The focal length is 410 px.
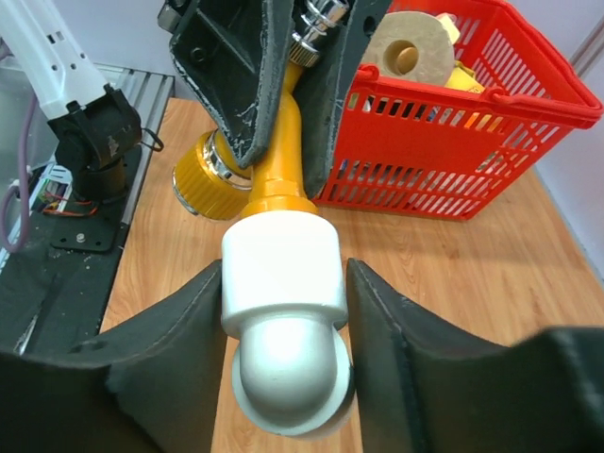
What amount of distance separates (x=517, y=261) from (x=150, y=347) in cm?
66.6

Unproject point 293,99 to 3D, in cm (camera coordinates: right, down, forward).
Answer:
(-0.4, -4.9, 15.7)

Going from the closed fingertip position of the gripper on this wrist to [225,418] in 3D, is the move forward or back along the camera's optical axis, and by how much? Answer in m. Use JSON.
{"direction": "forward", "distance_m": 0.250}

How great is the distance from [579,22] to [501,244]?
41.5 centimetres

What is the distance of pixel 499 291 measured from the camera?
587 mm

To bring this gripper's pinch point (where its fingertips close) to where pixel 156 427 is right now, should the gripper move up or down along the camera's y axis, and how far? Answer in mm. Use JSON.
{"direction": "down", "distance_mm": 17}

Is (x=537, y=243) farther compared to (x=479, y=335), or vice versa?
(x=537, y=243)

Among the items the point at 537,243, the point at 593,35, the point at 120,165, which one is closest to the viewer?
the point at 120,165

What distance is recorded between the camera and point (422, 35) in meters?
0.47

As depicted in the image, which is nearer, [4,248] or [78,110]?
[78,110]

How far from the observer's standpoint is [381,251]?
1.922 ft

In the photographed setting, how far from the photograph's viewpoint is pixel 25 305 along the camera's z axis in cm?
41.7

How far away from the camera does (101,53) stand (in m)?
0.70

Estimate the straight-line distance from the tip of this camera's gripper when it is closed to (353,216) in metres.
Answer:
0.48

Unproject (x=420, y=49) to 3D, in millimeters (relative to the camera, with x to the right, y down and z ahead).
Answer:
(138, -207, 474)

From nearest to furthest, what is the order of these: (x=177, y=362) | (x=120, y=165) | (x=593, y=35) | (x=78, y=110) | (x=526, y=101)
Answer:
1. (x=177, y=362)
2. (x=78, y=110)
3. (x=526, y=101)
4. (x=120, y=165)
5. (x=593, y=35)

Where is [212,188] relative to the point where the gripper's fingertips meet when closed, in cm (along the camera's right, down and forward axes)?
(-2.7, -3.3, 2.1)

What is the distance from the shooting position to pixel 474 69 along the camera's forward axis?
703 mm

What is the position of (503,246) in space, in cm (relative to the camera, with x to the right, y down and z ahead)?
(31.8, 3.2, 64.8)

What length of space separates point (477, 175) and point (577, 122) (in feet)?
0.41

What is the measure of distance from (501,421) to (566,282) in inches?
27.49

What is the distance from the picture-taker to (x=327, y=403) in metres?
0.11

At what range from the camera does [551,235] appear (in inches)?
27.28

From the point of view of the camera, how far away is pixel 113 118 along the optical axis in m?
0.43

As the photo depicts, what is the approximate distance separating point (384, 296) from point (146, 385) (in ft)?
0.21

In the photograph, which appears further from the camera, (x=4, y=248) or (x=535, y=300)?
(x=535, y=300)

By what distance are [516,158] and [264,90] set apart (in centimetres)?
50.0
